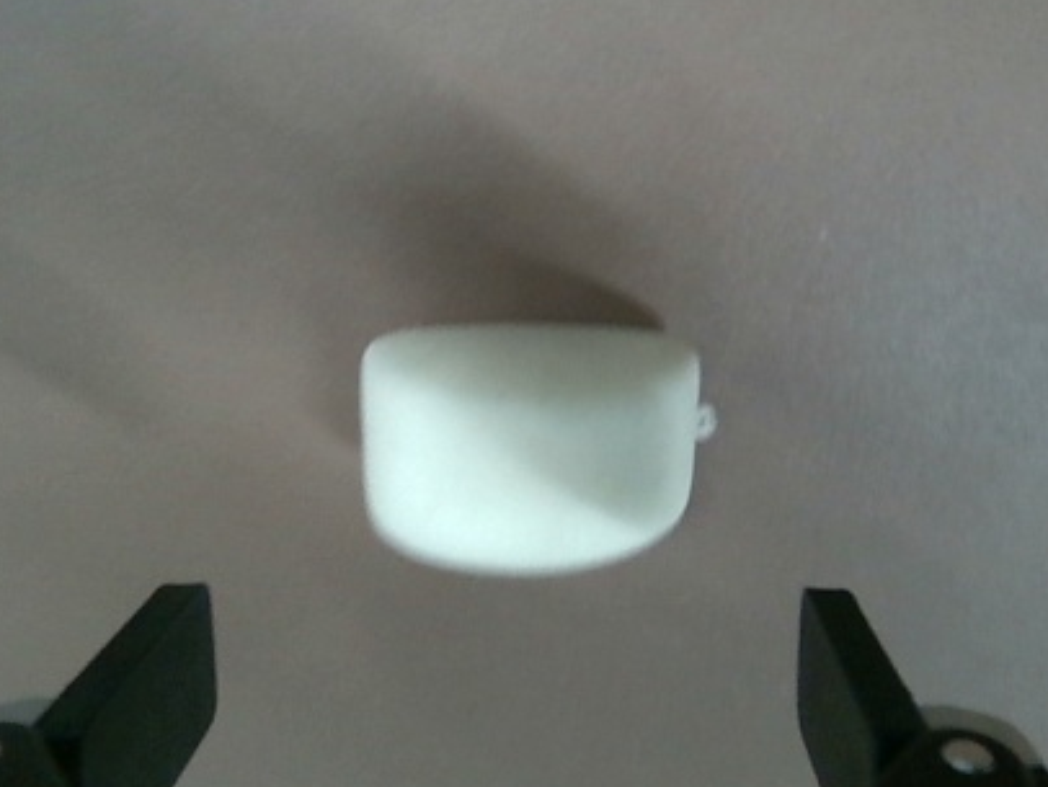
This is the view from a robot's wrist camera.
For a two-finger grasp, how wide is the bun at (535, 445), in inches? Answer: About 2.4 in across.
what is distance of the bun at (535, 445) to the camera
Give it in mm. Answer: It's roughly 175 mm from the lens.
